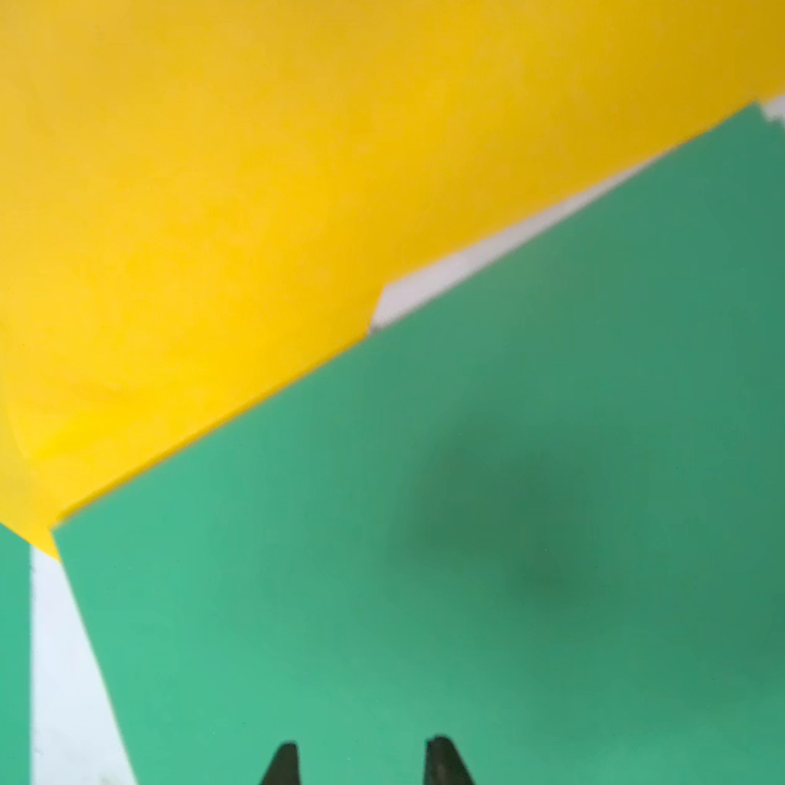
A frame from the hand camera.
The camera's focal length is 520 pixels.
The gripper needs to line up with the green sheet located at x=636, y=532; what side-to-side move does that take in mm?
right 60
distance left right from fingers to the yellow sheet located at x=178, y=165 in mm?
left 57
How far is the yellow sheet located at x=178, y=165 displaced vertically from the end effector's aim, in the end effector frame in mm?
up 93
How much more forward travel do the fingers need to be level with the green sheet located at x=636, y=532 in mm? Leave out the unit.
35
